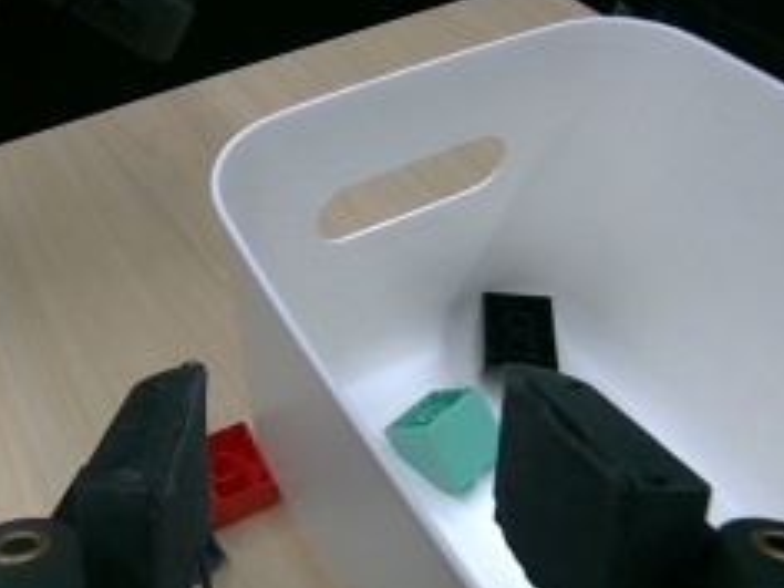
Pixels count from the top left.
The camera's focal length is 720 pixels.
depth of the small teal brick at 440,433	0.286 m
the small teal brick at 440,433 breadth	0.041 m
